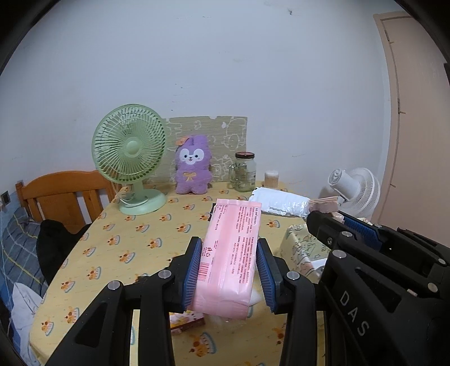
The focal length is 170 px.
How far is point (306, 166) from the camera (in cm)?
77.0
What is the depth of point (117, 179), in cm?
39.4
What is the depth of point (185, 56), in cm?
50.2
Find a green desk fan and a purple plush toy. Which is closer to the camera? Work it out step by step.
Green desk fan: at (128, 140), depth ≈ 36.1 cm
Purple plush toy: at (193, 156), depth ≈ 59.8 cm
Depths: 36.1 < 59.8
Closer: green desk fan
